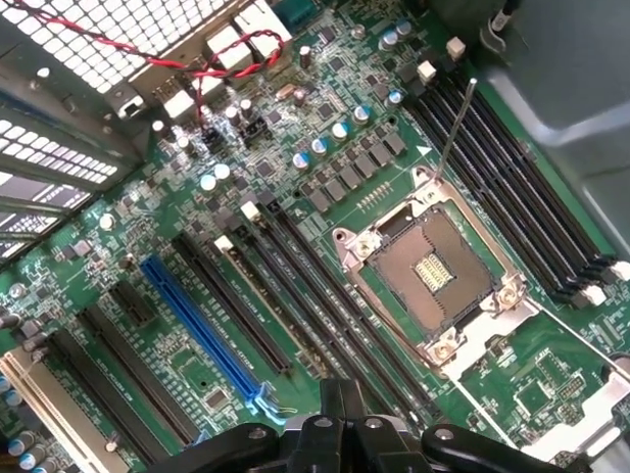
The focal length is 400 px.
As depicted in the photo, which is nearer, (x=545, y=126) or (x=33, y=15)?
(x=33, y=15)

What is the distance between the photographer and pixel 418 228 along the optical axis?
222 millimetres

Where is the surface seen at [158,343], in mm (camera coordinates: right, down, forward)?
(-84, 58, 213)

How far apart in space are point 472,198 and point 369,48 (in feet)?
0.333

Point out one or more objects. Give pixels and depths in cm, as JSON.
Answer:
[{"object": "motherboard", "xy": [179, 348], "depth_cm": 21.4}, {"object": "CPU socket", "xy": [433, 261], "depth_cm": 22.3}]

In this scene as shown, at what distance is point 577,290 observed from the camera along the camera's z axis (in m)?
0.216

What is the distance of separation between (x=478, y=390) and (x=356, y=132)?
0.159 meters

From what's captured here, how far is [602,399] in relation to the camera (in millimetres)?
178

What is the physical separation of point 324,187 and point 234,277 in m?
0.069

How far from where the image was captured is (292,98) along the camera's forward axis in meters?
0.220

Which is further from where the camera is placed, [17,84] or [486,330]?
[486,330]

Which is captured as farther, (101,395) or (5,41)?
(101,395)

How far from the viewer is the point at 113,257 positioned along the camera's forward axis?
8.36 inches

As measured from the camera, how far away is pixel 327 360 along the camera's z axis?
21.7cm

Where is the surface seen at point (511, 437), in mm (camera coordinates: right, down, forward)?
(111, 114, 225)

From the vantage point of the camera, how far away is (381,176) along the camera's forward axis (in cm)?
22.2

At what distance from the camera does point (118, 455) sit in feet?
0.683

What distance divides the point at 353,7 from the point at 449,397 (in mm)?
223
